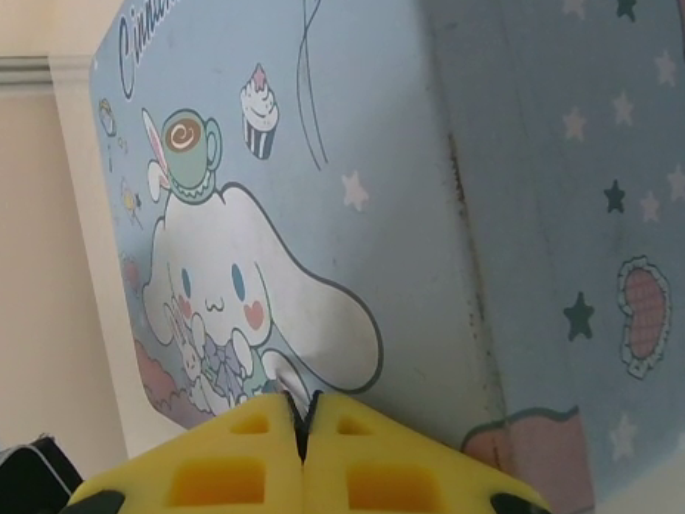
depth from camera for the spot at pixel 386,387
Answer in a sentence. Its depth is about 88 mm.
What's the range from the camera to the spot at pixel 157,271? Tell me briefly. Somewhere near 167 mm.
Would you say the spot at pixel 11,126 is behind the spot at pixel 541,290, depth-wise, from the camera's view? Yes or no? Yes.
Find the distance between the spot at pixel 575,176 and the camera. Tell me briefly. Maybe 84 mm.
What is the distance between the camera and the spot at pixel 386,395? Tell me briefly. Around 88 mm.
